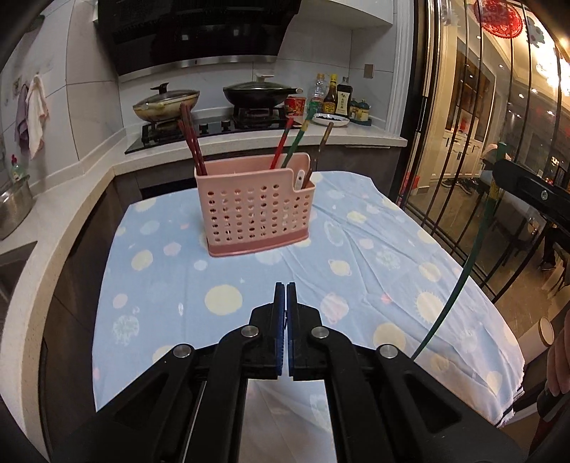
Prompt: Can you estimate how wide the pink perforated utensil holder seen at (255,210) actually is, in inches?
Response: About 7.0 in.

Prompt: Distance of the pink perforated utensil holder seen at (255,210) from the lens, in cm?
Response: It's about 32.6 cm away.

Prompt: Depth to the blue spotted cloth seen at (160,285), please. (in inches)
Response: The camera is 11.7 in from the blue spotted cloth seen at (160,285).

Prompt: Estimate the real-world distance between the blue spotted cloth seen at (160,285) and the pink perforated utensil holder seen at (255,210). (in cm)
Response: Around 19.2 cm.

